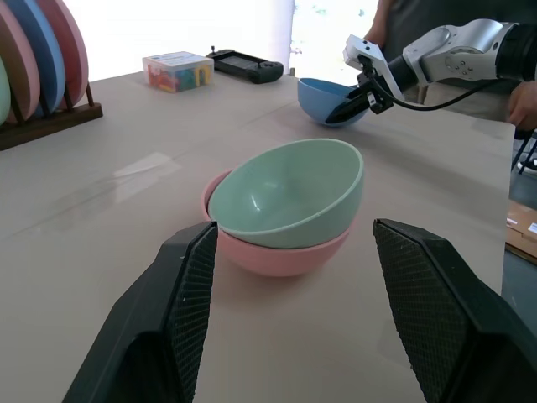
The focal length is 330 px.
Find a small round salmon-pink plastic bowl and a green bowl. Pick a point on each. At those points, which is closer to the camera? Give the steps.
Small round salmon-pink plastic bowl: pixel (271, 262), depth ≈ 23.2 cm
Green bowl: pixel (294, 197), depth ≈ 31.9 cm
Compare the depths: 23.2 < 31.9
Closer to the camera: small round salmon-pink plastic bowl
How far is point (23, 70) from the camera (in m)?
0.413
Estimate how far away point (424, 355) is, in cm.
7.2
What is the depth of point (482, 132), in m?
0.597
